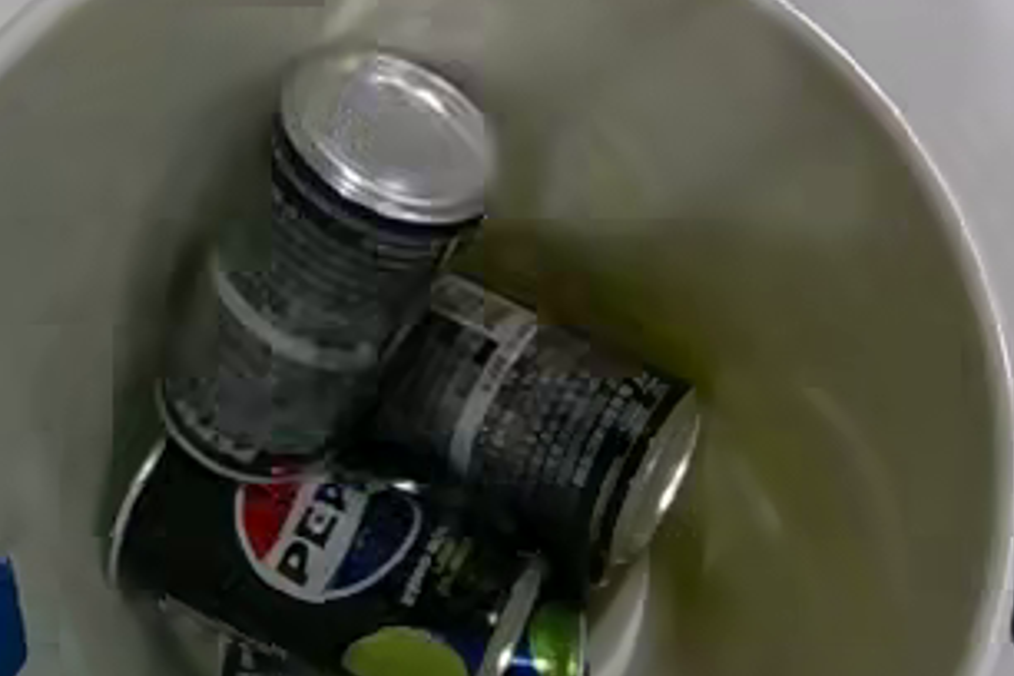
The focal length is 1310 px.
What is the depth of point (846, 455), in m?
0.290
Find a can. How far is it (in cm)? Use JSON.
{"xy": [356, 193], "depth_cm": 29.2}
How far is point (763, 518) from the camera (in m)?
0.335
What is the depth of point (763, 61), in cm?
27.2
